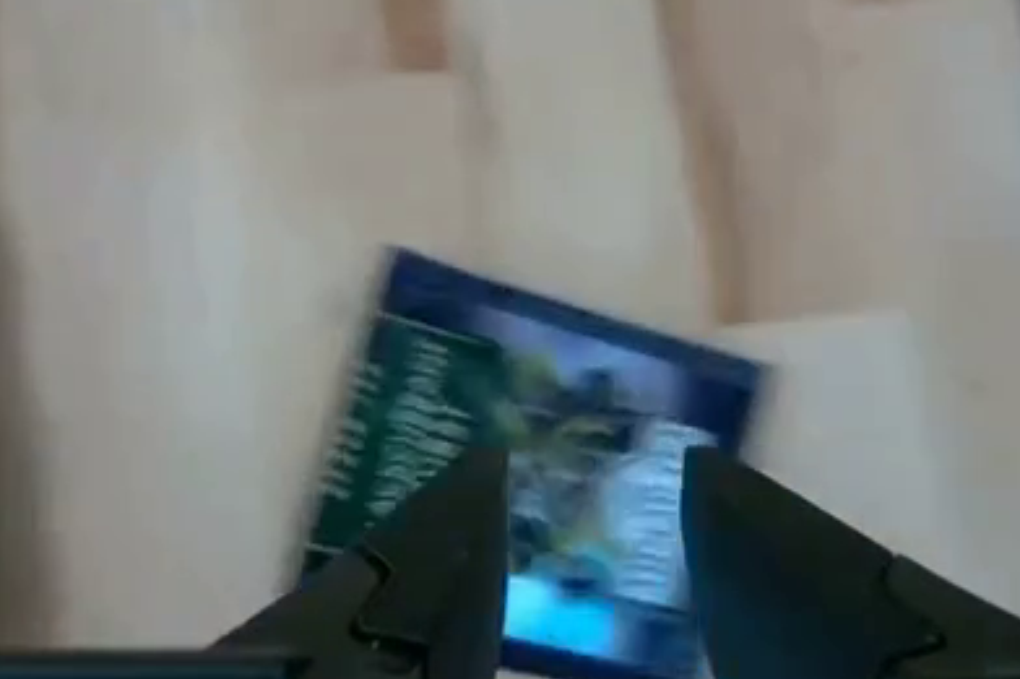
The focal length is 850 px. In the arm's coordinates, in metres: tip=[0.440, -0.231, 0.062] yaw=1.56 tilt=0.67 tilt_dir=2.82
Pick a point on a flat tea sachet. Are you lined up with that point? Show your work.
Flat tea sachet: at (532, 477)
Spot straight below the gripper: (540, 513)
Error right in the image: about -0.002 m
Error up in the image: about 0.007 m
Image right, in the arm's axes = (cos(yaw), sin(yaw)) = (cos(1.56), sin(1.56)) = (0.011, 1.000)
Image up, in the arm's axes = (-sin(yaw), cos(yaw)) = (-1.000, 0.011)
Move = error right * image right + error up * image up = -0.002 * (0.011, 1.000) + 0.007 * (-1.000, 0.011) = (-0.007, -0.002) m
Goal = tip + move = (0.440, -0.231) + (-0.007, -0.002) = (0.433, -0.233) m
Length of the move = sqrt((-0.007)^2 + (-0.002)^2) = 0.007 m
Lined up (within 0.02 m)? 0.007 < 0.02, so yes
